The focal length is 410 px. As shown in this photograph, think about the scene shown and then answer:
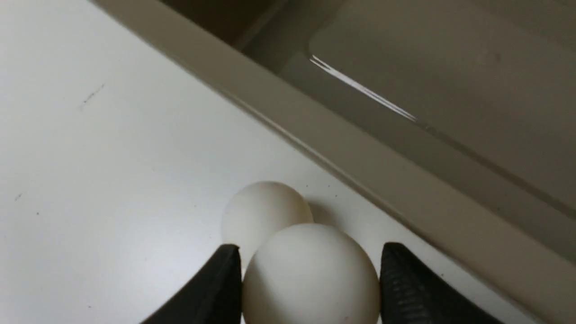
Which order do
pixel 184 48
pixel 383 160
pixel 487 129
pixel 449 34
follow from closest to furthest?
pixel 383 160 < pixel 184 48 < pixel 487 129 < pixel 449 34

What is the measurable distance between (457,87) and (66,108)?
227 mm

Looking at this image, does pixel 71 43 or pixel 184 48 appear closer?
pixel 184 48

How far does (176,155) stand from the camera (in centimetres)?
22.6

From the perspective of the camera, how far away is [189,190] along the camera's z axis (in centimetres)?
21.7

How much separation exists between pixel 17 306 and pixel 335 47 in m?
0.216

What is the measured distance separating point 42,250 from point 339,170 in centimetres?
18.8

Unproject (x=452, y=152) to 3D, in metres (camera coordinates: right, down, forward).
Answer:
(0.075, -0.008, 0.197)

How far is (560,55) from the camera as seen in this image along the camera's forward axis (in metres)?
0.206

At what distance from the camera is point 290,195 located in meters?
0.166

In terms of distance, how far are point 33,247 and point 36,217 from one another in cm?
1.7

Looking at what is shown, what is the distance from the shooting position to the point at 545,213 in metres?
0.180

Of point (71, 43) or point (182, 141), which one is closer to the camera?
point (182, 141)

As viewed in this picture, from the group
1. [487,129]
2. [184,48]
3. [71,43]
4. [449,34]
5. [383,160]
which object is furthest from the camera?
[71,43]

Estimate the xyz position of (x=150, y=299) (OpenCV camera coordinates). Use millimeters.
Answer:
(-71, 63, 198)

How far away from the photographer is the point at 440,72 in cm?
21.4

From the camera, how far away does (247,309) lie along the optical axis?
0.361 feet

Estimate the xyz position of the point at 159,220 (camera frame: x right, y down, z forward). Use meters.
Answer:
(-0.072, 0.027, 0.213)

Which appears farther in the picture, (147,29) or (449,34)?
(449,34)

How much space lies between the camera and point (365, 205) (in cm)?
19.8

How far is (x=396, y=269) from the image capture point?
10.0 cm

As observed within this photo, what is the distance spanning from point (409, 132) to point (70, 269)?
18.6 cm

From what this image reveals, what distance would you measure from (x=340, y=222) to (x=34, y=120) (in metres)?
0.199
